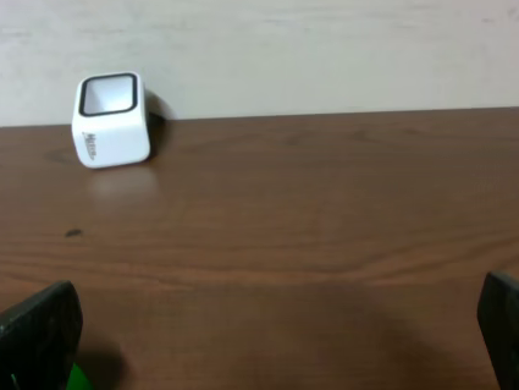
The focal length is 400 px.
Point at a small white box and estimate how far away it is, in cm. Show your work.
Pixel: (109, 116)
Edge pixels: (72, 123), (145, 116)
Apparent span = √((145 − 72)² + (123 − 116)²) = 73 px
Physical span ≈ 8.6 cm
Depth = focal length × physical span / apparent span = 400 × 8.6 / 73 = 47.1 cm
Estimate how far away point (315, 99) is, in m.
0.591
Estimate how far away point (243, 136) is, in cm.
55.5
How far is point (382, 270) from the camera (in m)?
0.325
